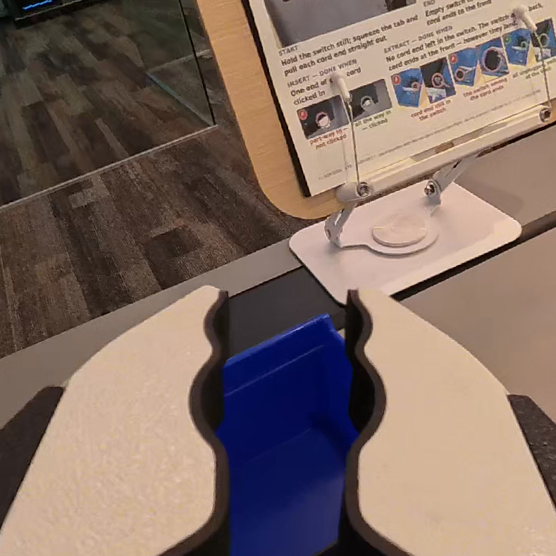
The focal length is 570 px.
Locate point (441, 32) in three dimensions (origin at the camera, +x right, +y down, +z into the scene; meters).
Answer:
(0.137, -0.203, 0.491)

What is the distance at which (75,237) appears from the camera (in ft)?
7.736

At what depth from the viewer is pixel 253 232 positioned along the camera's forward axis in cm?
210.8

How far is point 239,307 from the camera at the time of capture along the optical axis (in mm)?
608

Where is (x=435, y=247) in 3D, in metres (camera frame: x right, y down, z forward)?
(0.172, -0.032, 0.620)

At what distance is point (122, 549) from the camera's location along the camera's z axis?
6.6cm

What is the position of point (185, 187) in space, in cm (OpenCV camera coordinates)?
(-39.8, -38.6, 251.9)

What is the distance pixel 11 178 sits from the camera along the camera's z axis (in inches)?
118.09

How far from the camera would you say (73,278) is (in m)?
2.111

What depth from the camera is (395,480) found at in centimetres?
7.6

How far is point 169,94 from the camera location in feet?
11.616

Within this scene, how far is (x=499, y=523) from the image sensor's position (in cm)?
6.9
